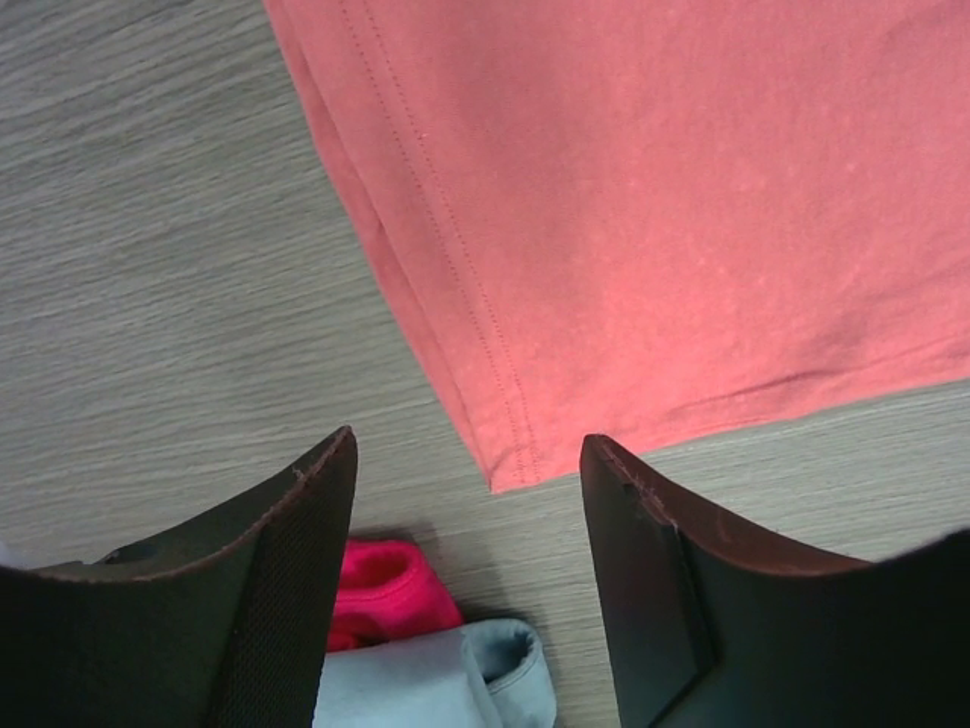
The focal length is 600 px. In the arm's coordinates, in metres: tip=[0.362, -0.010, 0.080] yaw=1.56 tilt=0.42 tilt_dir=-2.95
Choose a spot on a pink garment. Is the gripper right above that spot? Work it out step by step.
Pink garment: at (379, 586)
Spot straight below the gripper: (492, 334)
Error right in the picture ≈ -0.046 m
Error up in the picture ≈ -0.111 m
Picture right, in the arm's axes = (cos(yaw), sin(yaw)) = (cos(1.56), sin(1.56)) = (0.011, 1.000)
Picture up, in the arm's axes = (-sin(yaw), cos(yaw)) = (-1.000, 0.011)
Move = error right · picture right + error up · picture up = -0.046 · (0.011, 1.000) + (-0.111) · (-1.000, 0.011) = (0.110, -0.047) m
Target = tip + move = (0.362, -0.010) + (0.110, -0.047) = (0.472, -0.057) m
Distance to move = √(0.110² + (-0.047)²) = 0.120 m
Lined up (within 0.02 m)? 0.120 ≥ 0.02, so no
